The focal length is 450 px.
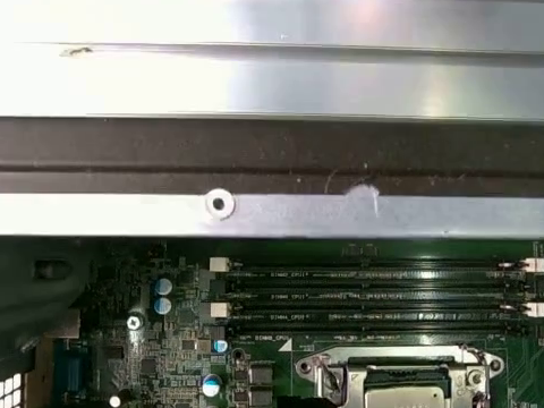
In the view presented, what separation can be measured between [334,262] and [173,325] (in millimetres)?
84

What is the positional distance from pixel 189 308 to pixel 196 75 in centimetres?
13.1

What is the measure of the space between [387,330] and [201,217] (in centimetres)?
17.0

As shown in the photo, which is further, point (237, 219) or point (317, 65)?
point (317, 65)

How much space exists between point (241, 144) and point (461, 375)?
192 millimetres

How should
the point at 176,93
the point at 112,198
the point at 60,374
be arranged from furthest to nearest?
the point at 176,93 → the point at 60,374 → the point at 112,198

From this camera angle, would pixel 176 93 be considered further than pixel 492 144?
Yes

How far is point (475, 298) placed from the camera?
21.9 cm

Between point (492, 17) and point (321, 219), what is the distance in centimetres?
25.7

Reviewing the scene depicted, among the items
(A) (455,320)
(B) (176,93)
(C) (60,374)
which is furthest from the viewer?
(B) (176,93)

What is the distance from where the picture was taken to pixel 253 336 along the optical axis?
8.39 inches

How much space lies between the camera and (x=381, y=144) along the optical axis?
0.07 meters

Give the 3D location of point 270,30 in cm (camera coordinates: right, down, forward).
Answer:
(-0.1, -9.9, 26.0)

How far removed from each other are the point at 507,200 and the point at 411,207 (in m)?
0.02

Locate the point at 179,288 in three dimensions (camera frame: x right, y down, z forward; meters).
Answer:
(-0.045, 0.041, 0.214)

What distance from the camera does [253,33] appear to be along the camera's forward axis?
0.849ft

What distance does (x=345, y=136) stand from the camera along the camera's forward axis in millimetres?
72

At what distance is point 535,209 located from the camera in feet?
0.24

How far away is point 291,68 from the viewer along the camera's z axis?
260mm

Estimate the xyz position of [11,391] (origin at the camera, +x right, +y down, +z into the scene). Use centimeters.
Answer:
(-9.8, 7.1, 16.3)

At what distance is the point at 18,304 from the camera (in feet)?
0.40

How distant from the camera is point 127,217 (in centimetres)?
7.0

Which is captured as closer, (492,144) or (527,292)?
(492,144)
